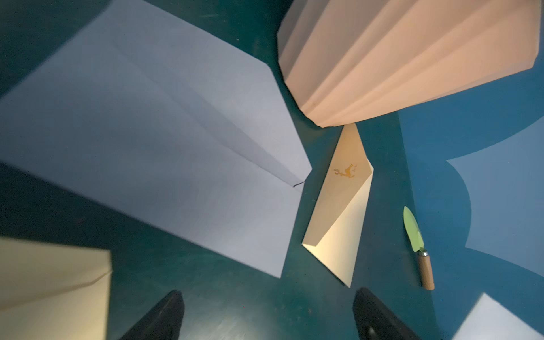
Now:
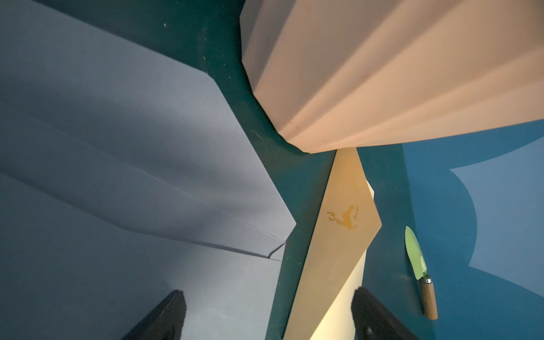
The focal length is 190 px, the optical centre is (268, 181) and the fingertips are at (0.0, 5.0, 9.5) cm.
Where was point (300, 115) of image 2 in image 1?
[315, 94]
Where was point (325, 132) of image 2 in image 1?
[331, 105]
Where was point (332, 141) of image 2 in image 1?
[337, 112]
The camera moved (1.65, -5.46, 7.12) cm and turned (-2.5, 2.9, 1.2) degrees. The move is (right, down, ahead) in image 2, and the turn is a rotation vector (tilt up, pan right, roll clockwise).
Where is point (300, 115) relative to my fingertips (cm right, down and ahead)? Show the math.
In image 1: (315, 94)
Lens distortion: small, but non-square pixels can throw off triangulation
Depth ≈ 12.6 cm
Right of the camera ≈ 2.1 cm
Down from the camera ≈ -4.1 cm
From the fingertips = (right, down, depth) - fingertips = (2.1, -4.1, 12.6) - (0.0, 5.0, 9.5) = (2.1, -9.1, 3.1) cm
Would closing now pinch that exact spot? no
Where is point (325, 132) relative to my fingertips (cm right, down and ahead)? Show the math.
In image 1: (331, 105)
Lens distortion: small, but non-square pixels can throw off triangulation
Depth ≈ 13.3 cm
Right of the camera ≈ 3.9 cm
Down from the camera ≈ -3.2 cm
From the fingertips = (right, down, depth) - fingertips = (3.9, -3.2, 13.3) - (0.0, 5.0, 9.5) = (3.9, -8.2, 3.8) cm
Would closing now pinch that exact spot? no
